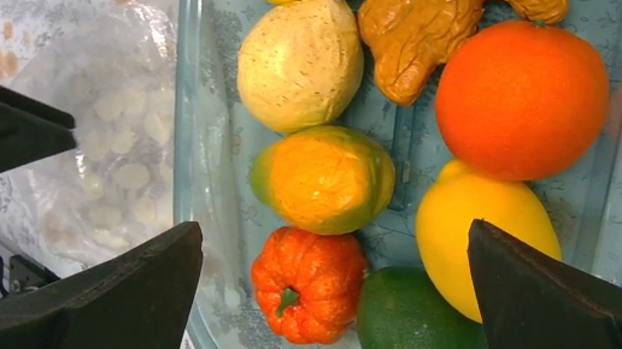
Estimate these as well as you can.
- Quick one: lateral offset from the jaws to the orange-green fruit at (327, 177) in inches? Answer in a sentence.
- Relative to the jaws, the side-to-side position of the orange-green fruit at (327, 177) is 0.2 inches left.
- Quick one: lateral offset from the jaws to the pumpkin in inches? Answer in a sentence.
- Relative to the jaws, the side-to-side position of the pumpkin is 0.7 inches left.
- Quick one: lateral offset from the jaws to the pale yellow fruit at (299, 61) in inches? Answer in a sentence.
- Relative to the jaws, the side-to-side position of the pale yellow fruit at (299, 61) is 0.8 inches left.
